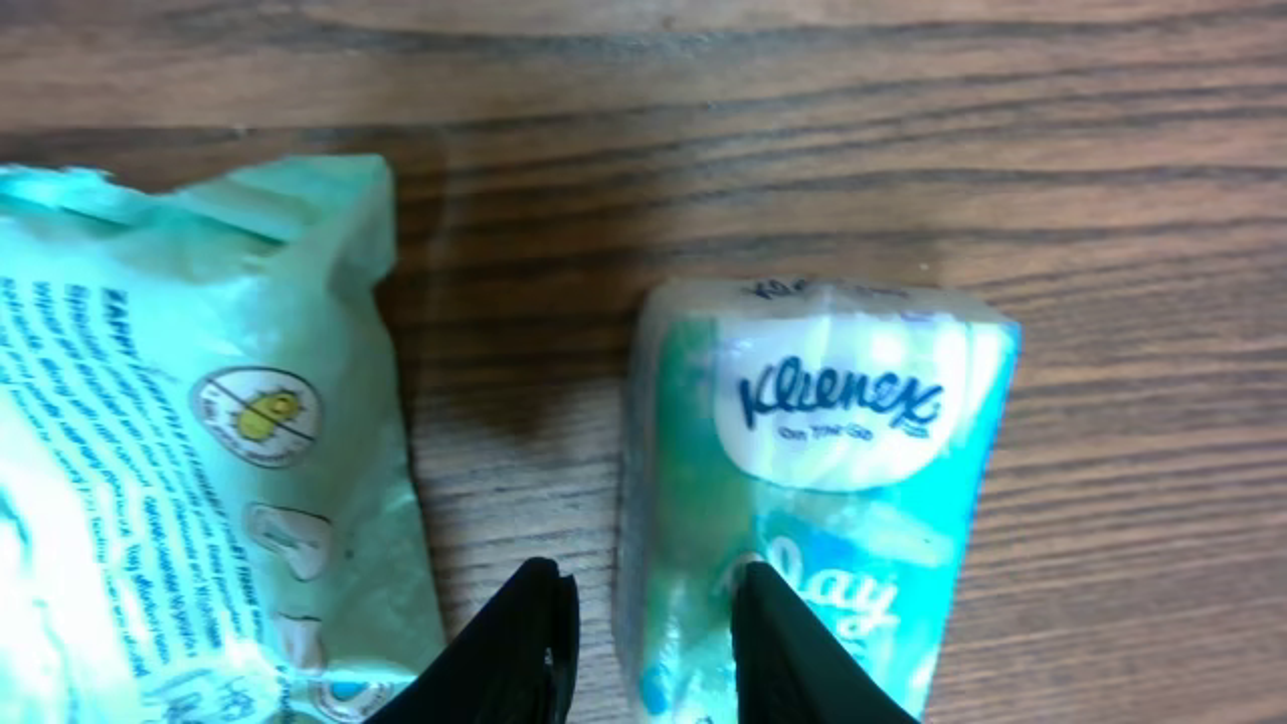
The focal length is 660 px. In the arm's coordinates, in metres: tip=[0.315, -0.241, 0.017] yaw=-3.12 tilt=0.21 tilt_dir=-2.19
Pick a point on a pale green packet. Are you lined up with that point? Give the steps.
Pale green packet: at (216, 584)
Going straight down, the gripper lands at: (639, 594)
Error right in the image ≈ -0.056 m
Error up in the image ≈ 0.007 m
Image right, in the arm's axes = (cos(yaw), sin(yaw)) = (cos(-3.12), sin(-3.12)) = (-1.000, -0.022)
Image up, in the arm's axes = (-sin(yaw), cos(yaw)) = (0.022, -1.000)
Move = error right × image right + error up × image up = -0.056 × (-1.000, -0.022) + 0.007 × (0.022, -1.000) = (0.056, -0.006) m
Goal = tip + move = (0.315, -0.241) + (0.056, -0.006) = (0.371, -0.247) m
Distance to move = √(0.056² + (-0.006)²) = 0.056 m
Lined up (within 0.02 m)? 0.056 ≥ 0.02, so no
